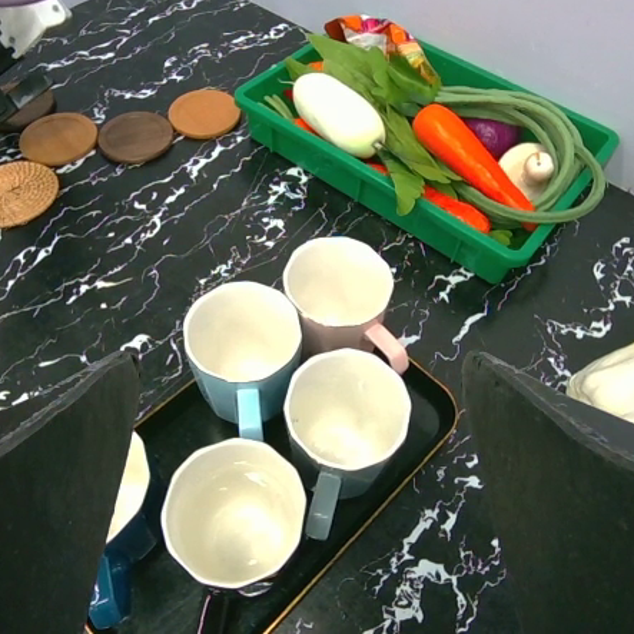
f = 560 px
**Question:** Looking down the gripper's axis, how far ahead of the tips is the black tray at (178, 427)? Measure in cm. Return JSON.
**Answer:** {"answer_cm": 14}

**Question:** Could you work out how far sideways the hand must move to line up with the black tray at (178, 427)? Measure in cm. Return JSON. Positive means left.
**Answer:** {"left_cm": 11}

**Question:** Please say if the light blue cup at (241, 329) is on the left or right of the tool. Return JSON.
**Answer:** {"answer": "left"}

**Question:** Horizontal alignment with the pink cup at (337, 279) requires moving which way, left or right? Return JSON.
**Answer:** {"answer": "right"}

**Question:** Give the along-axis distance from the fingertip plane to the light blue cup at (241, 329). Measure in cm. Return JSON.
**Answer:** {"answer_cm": 17}

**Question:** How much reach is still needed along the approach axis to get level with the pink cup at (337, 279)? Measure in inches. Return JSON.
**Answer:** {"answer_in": 8}

